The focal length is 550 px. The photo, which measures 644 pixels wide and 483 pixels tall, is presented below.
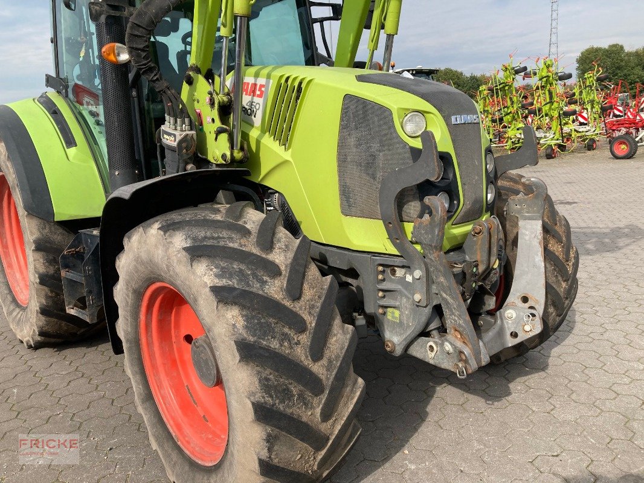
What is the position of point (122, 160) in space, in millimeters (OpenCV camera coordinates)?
(-1094, -447, 3025)

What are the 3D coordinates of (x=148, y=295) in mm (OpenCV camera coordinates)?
(-763, 238, 2426)

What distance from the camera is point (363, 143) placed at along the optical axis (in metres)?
2.36

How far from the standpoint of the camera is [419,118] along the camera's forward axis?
2264mm

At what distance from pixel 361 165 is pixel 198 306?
0.92 m

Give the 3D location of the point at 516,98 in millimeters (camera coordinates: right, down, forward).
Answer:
(5851, -4323, 16578)

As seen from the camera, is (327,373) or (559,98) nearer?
(327,373)

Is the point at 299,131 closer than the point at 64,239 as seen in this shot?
Yes

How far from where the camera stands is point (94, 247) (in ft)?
9.85

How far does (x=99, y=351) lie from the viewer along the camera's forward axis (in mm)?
3840

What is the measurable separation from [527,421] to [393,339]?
3.16 feet

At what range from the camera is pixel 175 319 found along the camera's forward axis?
259 cm

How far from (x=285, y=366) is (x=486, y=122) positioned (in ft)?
55.7

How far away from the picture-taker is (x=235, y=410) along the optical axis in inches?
75.9

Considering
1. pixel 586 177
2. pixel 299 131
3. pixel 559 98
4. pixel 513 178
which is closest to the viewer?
pixel 299 131

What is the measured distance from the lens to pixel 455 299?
7.29ft

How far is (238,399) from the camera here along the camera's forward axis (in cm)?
189

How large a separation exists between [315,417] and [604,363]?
2.31m

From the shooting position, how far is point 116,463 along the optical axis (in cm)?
261

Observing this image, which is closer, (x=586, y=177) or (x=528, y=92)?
(x=586, y=177)

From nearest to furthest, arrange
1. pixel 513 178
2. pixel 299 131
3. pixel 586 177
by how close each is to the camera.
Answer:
pixel 299 131 → pixel 513 178 → pixel 586 177

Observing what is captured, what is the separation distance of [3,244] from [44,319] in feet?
3.80

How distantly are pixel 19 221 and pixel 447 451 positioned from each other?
11.7 feet
